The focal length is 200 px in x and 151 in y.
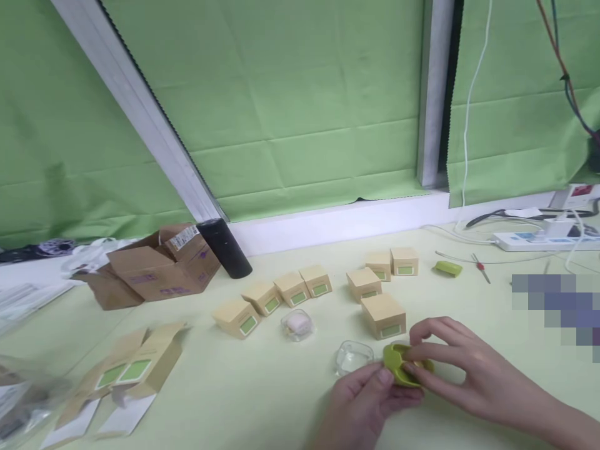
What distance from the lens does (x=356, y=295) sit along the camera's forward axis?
397 millimetres

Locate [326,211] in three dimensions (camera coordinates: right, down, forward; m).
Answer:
(0.087, -0.060, 0.642)

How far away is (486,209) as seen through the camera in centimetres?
62.2

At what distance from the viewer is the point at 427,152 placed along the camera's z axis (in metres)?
0.587

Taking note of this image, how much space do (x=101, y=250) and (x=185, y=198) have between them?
0.884 ft

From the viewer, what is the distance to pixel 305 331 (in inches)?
13.69

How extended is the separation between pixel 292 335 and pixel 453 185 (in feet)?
2.221

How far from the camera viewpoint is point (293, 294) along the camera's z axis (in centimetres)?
41.7

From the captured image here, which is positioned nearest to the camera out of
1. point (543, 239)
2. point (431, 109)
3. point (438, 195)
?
point (543, 239)

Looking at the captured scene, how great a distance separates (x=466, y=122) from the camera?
0.482 m

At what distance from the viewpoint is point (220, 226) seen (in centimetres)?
51.0

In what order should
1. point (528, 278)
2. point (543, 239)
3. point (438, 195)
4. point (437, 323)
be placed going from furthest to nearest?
point (438, 195), point (543, 239), point (528, 278), point (437, 323)

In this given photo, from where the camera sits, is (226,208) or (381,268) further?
(226,208)

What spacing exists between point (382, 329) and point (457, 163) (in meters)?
0.622

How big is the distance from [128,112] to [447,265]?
88.3 cm

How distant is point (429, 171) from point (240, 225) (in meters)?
0.662

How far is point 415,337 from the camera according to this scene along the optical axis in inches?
8.92

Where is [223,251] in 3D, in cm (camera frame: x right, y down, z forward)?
(-19.6, 9.1, 53.6)

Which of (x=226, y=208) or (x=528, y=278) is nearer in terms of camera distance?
(x=528, y=278)

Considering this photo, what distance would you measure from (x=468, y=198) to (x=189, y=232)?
847 millimetres

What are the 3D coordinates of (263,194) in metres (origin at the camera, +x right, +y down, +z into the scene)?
(-0.125, -0.141, 0.700)

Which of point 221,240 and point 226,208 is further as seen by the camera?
point 226,208

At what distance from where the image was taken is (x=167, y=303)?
540mm
